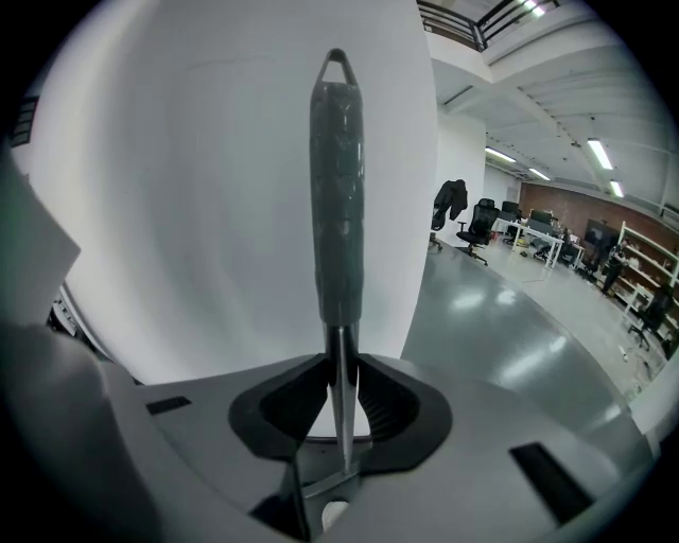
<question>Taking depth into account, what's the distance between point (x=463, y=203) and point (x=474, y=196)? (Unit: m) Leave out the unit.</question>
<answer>1.303</answer>
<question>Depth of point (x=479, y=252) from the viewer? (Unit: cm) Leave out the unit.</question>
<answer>272.5</answer>
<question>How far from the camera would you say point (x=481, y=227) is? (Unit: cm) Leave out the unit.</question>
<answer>244.1</answer>
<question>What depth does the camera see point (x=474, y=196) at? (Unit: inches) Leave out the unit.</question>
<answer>102.8</answer>
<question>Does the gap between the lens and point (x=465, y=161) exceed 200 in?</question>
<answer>nope</answer>
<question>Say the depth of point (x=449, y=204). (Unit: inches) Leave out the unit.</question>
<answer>79.7</answer>
